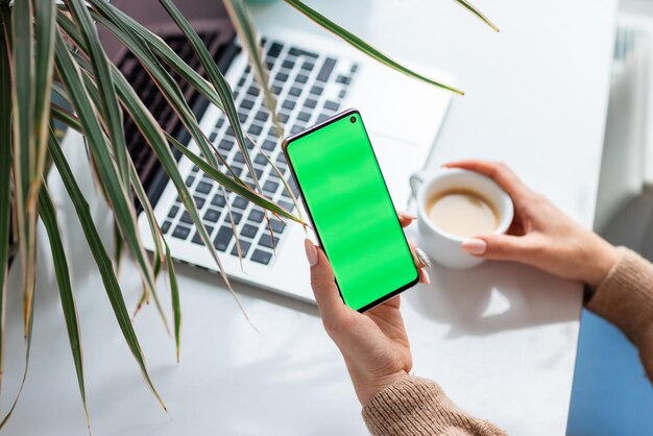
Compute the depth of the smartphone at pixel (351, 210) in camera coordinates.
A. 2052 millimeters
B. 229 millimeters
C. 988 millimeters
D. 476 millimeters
C
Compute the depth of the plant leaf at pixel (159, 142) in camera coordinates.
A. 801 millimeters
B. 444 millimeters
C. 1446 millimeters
A
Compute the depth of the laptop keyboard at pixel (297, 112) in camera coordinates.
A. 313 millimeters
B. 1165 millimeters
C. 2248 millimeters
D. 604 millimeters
B
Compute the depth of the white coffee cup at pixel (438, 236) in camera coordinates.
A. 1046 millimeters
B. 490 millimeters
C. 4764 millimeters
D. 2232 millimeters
A
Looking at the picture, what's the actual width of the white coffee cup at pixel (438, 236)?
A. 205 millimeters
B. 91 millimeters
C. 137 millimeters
B
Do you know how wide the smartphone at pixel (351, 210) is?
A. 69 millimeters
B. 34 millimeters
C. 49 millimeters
A
